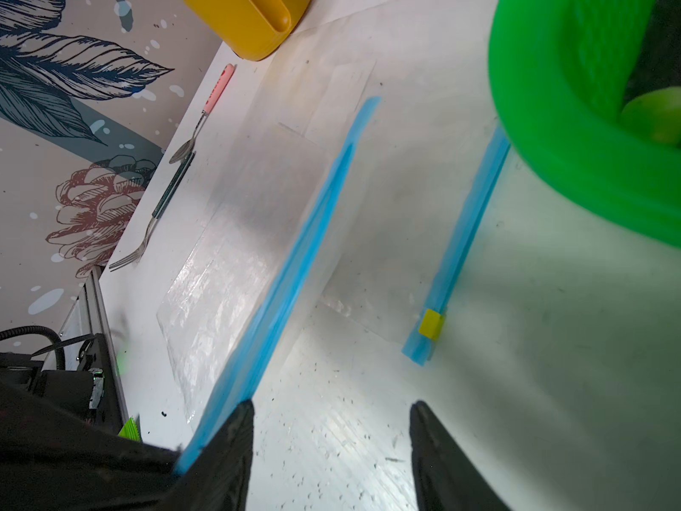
Compared with the spot at <511, 296>, is the spot at <41, 216> closer to the camera? Return a boolean. Answer: false
Tell me how far it is between the spot at <524, 232> and the spot at <511, 296>. Answer: 33mm
ok so the spot at <169, 22> and the spot at <308, 452>, which one is further away from the camera in this shot Answer: the spot at <169, 22>
